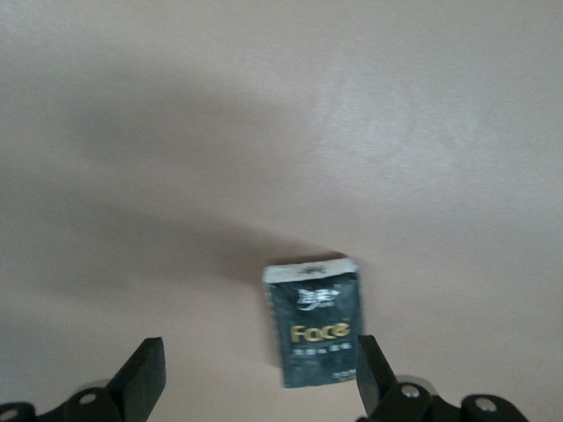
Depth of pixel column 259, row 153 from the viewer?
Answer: 0.200 metres
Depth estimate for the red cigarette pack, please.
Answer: red cigarette pack not found
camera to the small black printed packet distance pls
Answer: 0.195 metres
